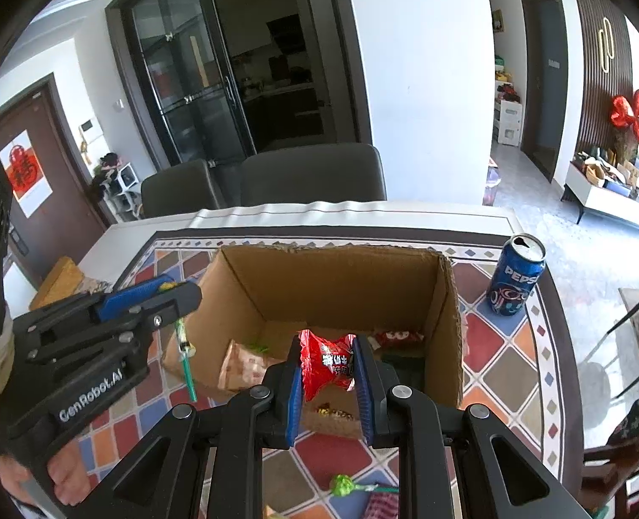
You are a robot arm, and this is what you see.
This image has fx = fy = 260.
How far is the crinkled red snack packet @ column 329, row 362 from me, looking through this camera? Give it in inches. The crinkled red snack packet @ column 329, row 362 has a depth from the camera of 4.0in.
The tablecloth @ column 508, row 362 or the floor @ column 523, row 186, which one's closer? Of the floor @ column 523, row 186 and the tablecloth @ column 508, row 362, nearest the camera position is the tablecloth.
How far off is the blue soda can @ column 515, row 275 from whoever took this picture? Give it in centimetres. The blue soda can @ column 515, row 275 sits 24.6cm from the camera.
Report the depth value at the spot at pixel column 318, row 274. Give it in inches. The camera sees the spot at pixel column 318, row 274 at a depth of 10.3in.
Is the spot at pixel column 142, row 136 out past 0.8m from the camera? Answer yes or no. yes
